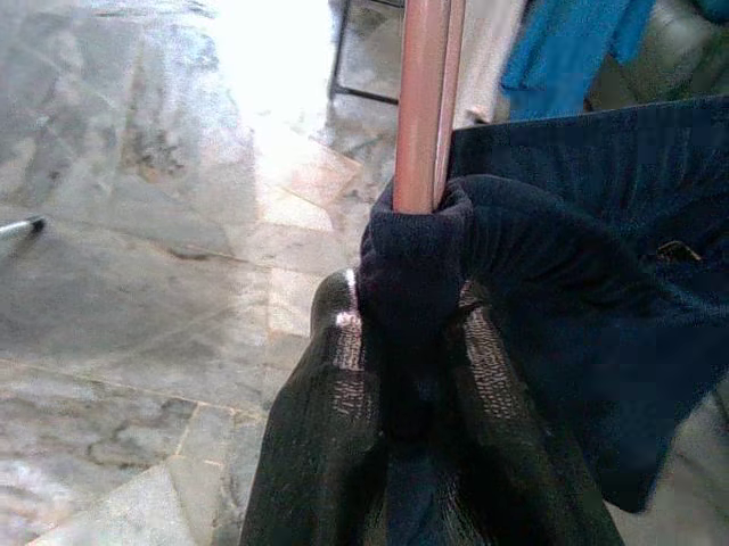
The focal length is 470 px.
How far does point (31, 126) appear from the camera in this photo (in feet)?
3.40

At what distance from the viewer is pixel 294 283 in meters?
0.95

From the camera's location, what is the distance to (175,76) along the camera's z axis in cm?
126.0

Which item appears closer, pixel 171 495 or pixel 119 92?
pixel 171 495

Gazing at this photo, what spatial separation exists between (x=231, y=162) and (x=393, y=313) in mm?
1127

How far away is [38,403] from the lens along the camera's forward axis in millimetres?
717

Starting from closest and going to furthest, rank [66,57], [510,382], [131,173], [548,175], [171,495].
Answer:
[510,382], [548,175], [171,495], [131,173], [66,57]

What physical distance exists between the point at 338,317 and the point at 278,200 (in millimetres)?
1032

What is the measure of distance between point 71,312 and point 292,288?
0.40 m

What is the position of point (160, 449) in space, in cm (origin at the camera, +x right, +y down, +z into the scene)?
(-32.9, 27.6, 71.7)

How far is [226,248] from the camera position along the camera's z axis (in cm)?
96.1

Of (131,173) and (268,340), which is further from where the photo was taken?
(131,173)

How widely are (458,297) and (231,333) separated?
836 millimetres

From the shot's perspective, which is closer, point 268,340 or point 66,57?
point 268,340

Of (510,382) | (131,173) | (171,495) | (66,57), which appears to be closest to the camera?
(510,382)

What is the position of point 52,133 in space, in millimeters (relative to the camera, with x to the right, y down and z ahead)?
(-721, -318, 1037)

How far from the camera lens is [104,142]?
1056mm

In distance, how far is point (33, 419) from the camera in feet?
2.31

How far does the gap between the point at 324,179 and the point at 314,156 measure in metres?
0.09

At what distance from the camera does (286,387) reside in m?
0.07

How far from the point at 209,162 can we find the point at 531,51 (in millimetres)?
739

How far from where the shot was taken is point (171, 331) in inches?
32.89

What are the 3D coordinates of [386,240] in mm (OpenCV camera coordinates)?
(2, -5, 69)
